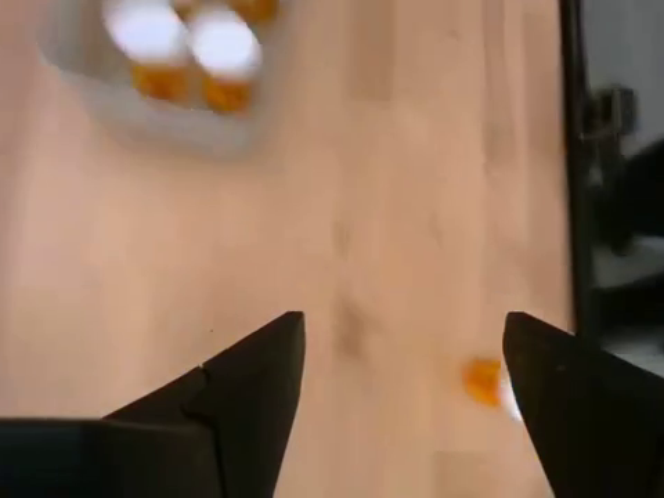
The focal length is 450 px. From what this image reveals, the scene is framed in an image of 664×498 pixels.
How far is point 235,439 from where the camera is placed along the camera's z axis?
6.6 centimetres

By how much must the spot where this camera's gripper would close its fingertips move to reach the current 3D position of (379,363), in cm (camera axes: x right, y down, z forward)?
(2.5, 7.5, 26.2)

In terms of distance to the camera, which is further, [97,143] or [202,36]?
[97,143]

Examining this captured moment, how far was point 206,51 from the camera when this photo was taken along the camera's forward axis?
1.036 feet

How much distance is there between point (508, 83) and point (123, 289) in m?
0.42

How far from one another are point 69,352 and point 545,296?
407 mm

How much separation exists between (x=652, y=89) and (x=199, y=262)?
553 millimetres

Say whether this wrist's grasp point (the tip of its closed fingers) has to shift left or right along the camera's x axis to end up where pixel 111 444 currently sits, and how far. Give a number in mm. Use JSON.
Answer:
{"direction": "left", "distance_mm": 34}

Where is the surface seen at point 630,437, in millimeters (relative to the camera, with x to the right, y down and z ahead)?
(41, 26, 60)

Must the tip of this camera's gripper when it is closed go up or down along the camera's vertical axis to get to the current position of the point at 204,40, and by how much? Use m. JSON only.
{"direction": "up", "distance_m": 0.166}

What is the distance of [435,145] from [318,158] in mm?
116

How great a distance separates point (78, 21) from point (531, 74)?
434 mm

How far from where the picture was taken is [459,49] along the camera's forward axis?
1.496 feet

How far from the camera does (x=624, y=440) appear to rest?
61mm

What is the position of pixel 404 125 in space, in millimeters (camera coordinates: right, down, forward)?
(69, -117, 423)

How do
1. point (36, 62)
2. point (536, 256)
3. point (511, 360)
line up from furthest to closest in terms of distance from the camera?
point (536, 256) > point (36, 62) > point (511, 360)

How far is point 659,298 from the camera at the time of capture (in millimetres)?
456

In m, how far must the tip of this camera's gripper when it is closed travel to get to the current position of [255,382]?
0.04

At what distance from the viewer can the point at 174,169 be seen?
36.3 centimetres

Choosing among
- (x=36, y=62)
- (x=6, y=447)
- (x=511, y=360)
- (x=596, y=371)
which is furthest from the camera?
(x=36, y=62)

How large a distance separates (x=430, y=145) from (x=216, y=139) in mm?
197

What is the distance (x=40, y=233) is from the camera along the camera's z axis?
32.9cm

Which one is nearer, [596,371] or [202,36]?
[596,371]

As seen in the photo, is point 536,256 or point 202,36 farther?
point 536,256

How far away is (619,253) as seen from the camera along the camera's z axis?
0.46m

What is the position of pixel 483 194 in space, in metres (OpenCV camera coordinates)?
(0.148, -0.053, 0.430)

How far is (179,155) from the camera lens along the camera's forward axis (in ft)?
1.20
